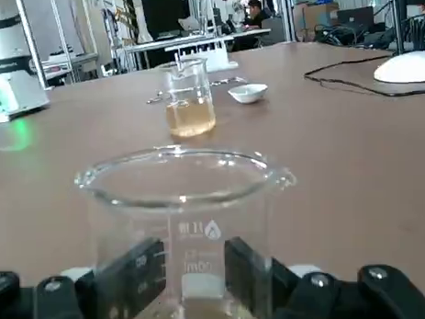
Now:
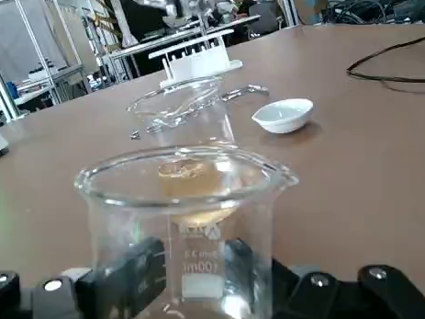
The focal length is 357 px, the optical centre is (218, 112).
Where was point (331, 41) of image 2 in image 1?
[310, 56]
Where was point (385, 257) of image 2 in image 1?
[268, 145]
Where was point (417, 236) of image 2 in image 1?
[286, 139]
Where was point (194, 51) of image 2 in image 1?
[201, 50]
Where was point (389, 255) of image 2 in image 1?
[270, 144]
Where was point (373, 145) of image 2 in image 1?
[292, 110]
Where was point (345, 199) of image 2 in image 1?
[263, 129]
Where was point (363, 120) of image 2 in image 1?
[295, 100]
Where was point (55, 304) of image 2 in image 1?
on the gripper
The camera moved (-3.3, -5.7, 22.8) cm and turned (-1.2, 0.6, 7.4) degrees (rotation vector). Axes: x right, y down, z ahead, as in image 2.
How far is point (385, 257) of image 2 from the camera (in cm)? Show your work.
Same point in image 1: (268, 145)
Lens distortion: small
Without the rotation = (268, 145) rotated by (1.2, -0.6, -7.4) degrees = (267, 131)
Shift in y = 131 − 257 = -126 px
Pixels from centre = 131 − 112 = 19 px
Depth = (focal length × move down − pixels from centre × move ahead) / shift = (357 × (-5.7) − 19 × 22.8) / (-126) = (-2034.9 − 433.2) / (-126) = -2468.1 / (-126) = 19.6 cm
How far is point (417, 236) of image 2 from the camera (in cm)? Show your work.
Same point in image 1: (286, 139)
Lens distortion: small
Without the rotation = (286, 139) rotated by (1.2, -0.6, -7.4) degrees = (284, 123)
Shift in x = 284 − 417 = -133 px
Pixels from centre = 284 − 218 = 66 px
Depth = (focal length × move right − pixels from centre × move ahead) / shift = (357 × (-3.3) − 66 × 22.8) / (-133) = (-1178.1 − 1504.8) / (-133) = -2682.9 / (-133) = 20.2 cm
